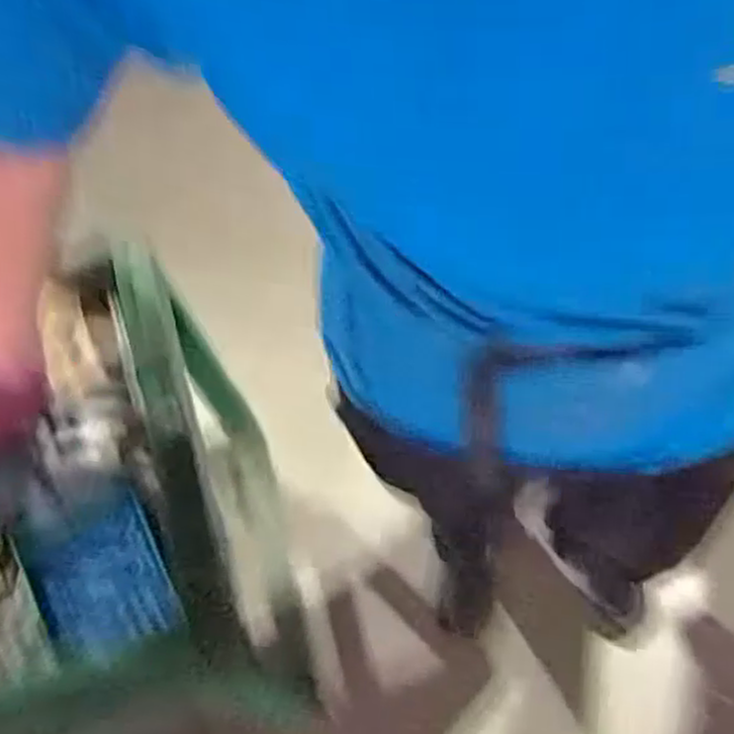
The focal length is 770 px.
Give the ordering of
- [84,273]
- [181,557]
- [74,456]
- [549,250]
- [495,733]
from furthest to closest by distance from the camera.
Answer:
1. [495,733]
2. [84,273]
3. [74,456]
4. [181,557]
5. [549,250]

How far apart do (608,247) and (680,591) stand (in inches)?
44.11

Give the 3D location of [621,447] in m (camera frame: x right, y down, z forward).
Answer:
(0.188, 0.060, 0.561)

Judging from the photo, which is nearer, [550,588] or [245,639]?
[245,639]

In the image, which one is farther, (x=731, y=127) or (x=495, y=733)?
(x=495, y=733)

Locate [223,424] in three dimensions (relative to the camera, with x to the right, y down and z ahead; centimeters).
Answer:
(-22.9, 9.4, 124.5)

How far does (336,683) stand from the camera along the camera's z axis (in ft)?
4.319

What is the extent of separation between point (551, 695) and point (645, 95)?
118.7cm

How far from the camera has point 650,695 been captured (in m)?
1.289

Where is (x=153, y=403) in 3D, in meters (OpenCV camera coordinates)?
(-0.232, 0.040, 0.857)

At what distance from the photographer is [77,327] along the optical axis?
3.079ft

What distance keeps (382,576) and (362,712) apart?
240mm

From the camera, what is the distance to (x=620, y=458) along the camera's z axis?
22.91 inches

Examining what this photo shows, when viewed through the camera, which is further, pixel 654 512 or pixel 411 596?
pixel 411 596

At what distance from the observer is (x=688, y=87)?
1.242 ft

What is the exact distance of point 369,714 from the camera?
129.8 cm

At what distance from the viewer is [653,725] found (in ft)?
4.171

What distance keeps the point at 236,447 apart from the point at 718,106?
3.555 ft

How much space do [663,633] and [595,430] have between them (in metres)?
0.976

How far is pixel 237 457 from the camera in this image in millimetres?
1342

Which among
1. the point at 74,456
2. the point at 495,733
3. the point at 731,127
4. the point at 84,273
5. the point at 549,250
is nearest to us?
the point at 731,127

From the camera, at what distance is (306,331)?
1376mm

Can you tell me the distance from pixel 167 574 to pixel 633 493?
1.520ft
